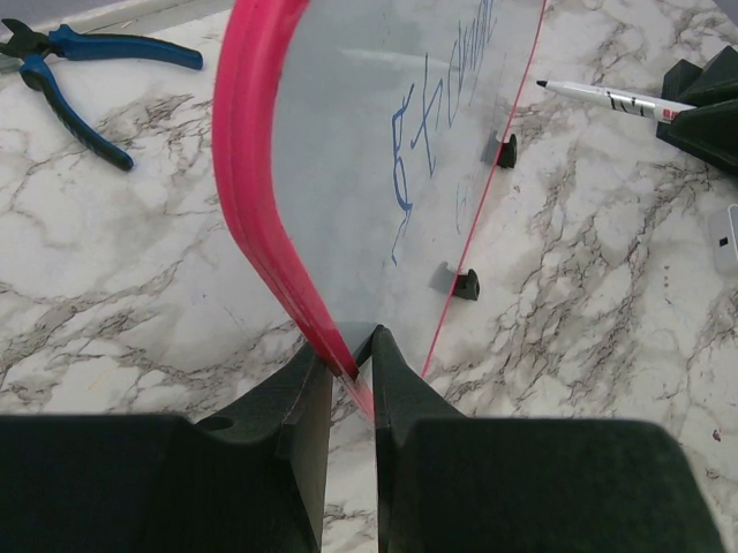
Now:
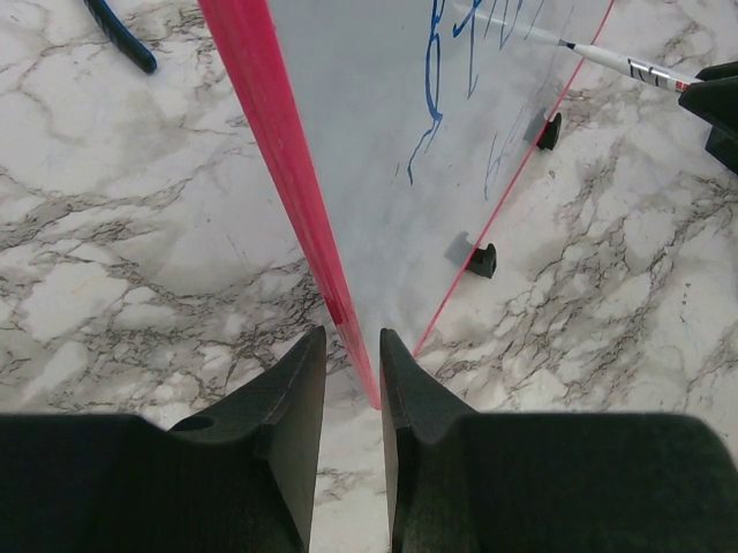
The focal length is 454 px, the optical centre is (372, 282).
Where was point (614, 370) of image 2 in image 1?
[612, 363]
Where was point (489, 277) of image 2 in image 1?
[475, 299]
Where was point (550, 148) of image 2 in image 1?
[511, 166]
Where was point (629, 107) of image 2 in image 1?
[577, 112]
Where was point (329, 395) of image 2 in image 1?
[345, 438]
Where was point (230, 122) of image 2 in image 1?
[208, 201]
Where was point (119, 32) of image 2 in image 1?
[94, 141]
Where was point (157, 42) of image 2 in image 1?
[130, 140]
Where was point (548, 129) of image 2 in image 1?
[505, 150]
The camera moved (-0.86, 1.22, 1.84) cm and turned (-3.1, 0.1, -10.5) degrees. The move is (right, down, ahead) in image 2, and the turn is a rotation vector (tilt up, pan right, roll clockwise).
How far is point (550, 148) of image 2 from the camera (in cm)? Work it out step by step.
Match in image 1: (511, 166)
Lens distortion: small
Corrected for the turn = (511, 166) rotated by (3.1, -0.1, 10.5) degrees = (533, 167)
Disparity in y = 167 - 148 = 19 px
Pixels from centre = 167 - 282 = -115 px
Depth = (focal length * move down - pixels from centre * move ahead) / disparity = (454 * 1.22 - (-115) * 1.84) / 19 = (553.88 - (-211.6)) / 19 = 765.48 / 19 = 40.3 cm
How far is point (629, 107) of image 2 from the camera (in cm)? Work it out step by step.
Match in image 1: (577, 112)
Lens distortion: small
Corrected for the turn = (577, 112) rotated by (3.1, -0.1, 10.5) degrees = (610, 125)
Disparity in x = 610 - 629 = -19 px
Pixels from centre = 610 - 372 = 238 px
Depth = (focal length * move right - pixels from centre * move ahead) / disparity = (454 * (-0.86) - 238 * 1.84) / (-19) = (-390.44 - 437.92) / (-19) = -828.36 / (-19) = 43.6 cm
